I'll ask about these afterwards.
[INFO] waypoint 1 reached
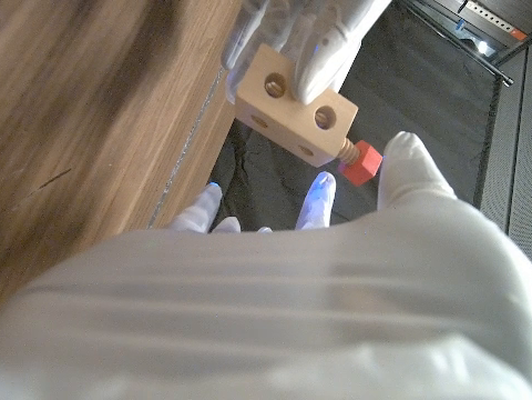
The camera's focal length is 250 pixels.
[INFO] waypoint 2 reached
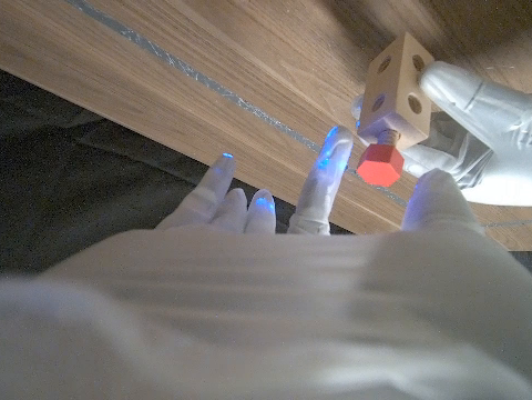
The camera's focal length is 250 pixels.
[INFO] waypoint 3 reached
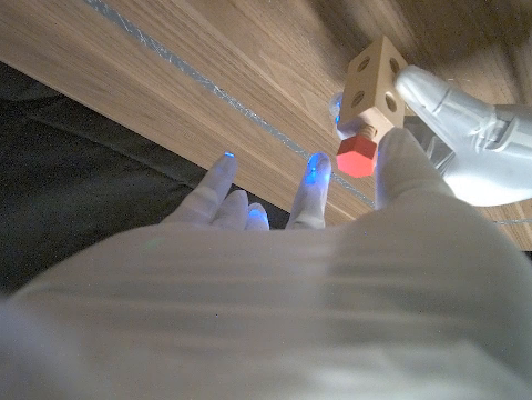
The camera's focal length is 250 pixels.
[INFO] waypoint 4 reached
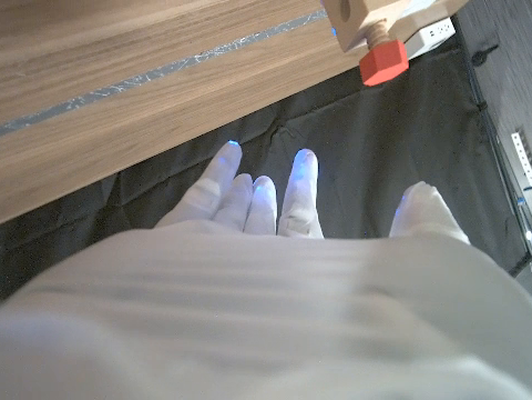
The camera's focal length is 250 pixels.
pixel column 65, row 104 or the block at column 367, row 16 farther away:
pixel column 65, row 104
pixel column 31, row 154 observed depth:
33.6 cm
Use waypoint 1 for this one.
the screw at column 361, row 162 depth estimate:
14.1 cm
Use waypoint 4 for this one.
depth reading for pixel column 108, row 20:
22.4 cm
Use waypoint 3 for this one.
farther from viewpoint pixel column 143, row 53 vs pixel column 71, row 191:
pixel column 71, row 191
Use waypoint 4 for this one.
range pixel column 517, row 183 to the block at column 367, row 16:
239.5 cm
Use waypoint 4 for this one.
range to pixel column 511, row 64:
153.0 cm
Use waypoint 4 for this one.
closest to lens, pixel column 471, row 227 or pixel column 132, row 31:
pixel column 132, row 31
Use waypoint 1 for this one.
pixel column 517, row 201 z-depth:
132.5 cm
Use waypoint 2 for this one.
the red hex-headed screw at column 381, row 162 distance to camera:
13.9 cm
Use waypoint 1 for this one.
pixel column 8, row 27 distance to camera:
10.0 cm
